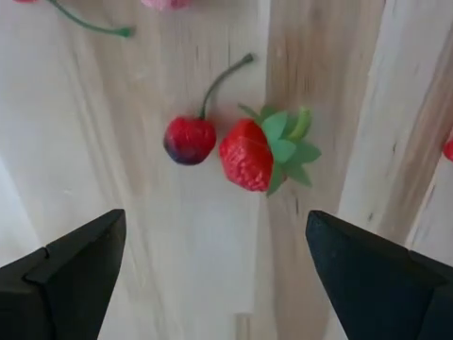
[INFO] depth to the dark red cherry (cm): 13.5
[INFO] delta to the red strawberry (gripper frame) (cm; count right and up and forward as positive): [1.3, 1.8, 2.7]
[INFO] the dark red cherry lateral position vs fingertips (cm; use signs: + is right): -1.2
